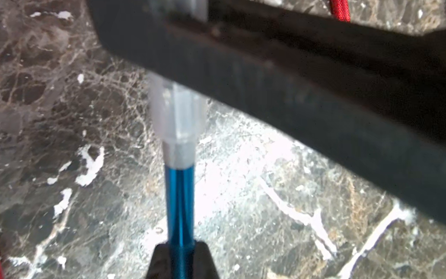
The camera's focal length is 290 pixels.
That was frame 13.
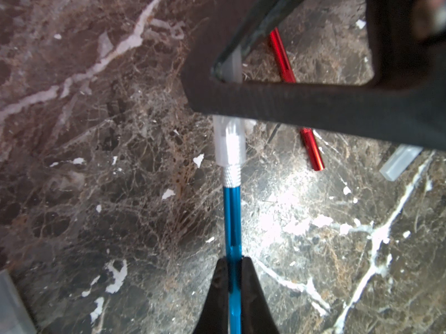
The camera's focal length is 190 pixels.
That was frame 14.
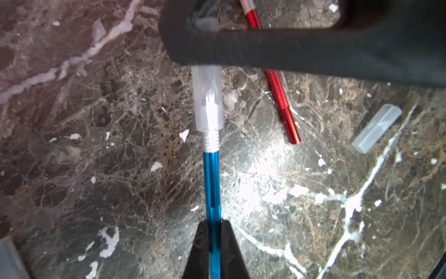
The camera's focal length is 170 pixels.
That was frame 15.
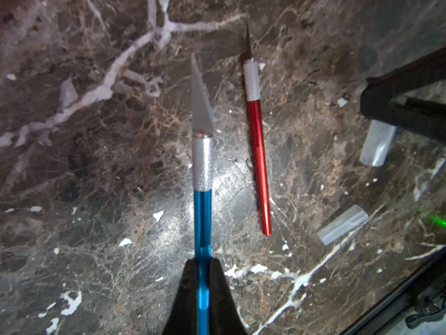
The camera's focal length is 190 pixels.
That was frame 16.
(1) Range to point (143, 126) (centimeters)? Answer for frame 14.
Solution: It's 11.9 centimeters away.
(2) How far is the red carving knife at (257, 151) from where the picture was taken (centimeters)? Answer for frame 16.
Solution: Approximately 12.7 centimeters.
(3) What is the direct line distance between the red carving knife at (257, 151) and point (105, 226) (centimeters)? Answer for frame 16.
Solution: Best guess: 10.9 centimeters.
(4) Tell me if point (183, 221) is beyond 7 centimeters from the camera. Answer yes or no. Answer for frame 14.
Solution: yes
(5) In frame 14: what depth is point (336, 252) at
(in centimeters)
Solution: It's roughly 13.9 centimeters from the lens.
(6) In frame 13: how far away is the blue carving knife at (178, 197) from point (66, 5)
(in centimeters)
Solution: 10.4 centimeters or so.
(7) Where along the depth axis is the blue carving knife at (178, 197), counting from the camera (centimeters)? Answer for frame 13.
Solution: Around 8.0 centimeters.
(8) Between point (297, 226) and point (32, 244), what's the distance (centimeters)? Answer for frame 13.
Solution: Just about 14.6 centimeters.
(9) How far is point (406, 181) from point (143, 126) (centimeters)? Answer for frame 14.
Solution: My estimate is 20.0 centimeters.
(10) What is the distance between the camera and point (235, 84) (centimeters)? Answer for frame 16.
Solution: About 11.5 centimeters.
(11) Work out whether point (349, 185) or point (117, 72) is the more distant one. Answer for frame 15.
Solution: Point (349, 185) is the farther one.
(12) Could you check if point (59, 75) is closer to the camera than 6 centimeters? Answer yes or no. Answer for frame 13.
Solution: no
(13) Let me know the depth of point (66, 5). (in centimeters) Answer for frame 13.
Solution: The depth is 12.2 centimeters.
